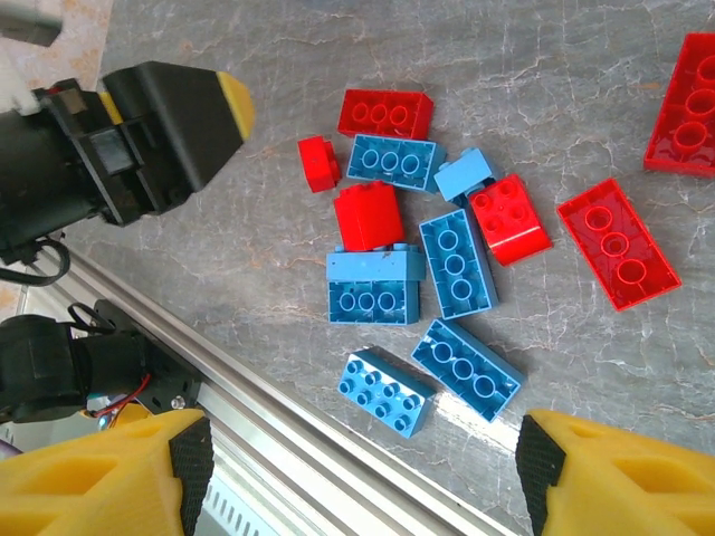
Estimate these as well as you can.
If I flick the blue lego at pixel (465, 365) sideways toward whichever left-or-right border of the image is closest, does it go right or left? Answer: right
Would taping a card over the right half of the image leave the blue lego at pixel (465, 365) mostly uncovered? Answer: no
